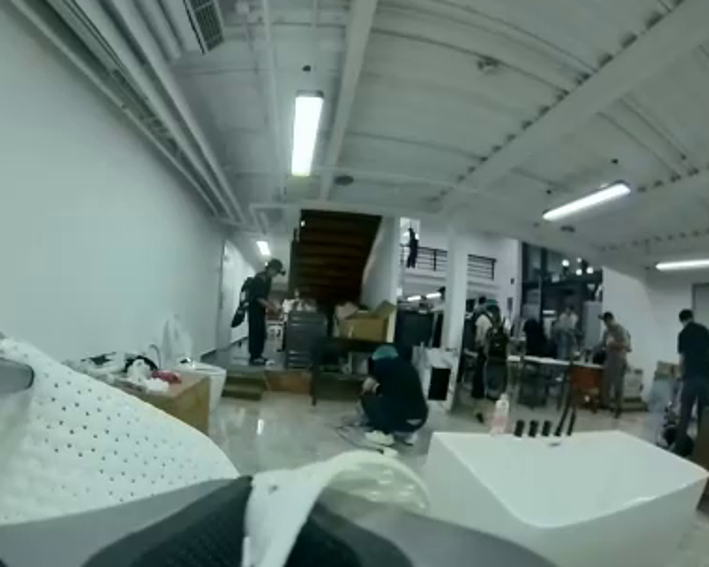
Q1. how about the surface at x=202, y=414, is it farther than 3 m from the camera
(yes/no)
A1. no

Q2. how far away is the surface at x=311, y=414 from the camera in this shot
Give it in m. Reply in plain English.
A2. That's 2.88 m.

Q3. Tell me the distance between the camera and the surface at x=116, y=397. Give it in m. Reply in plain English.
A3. 0.20 m, roughly.

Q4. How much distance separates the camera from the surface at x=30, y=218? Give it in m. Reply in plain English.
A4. About 0.88 m from the camera.

